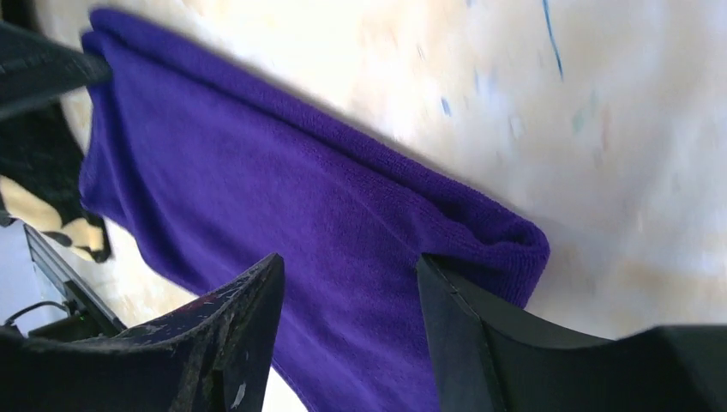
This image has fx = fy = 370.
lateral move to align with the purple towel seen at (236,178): 6.9 cm to the left
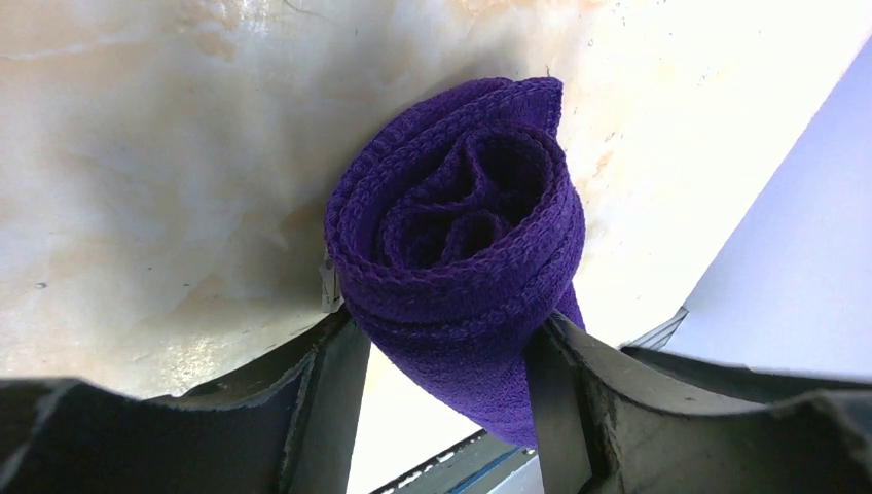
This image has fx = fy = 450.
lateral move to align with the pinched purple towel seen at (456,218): 0.3 cm to the right
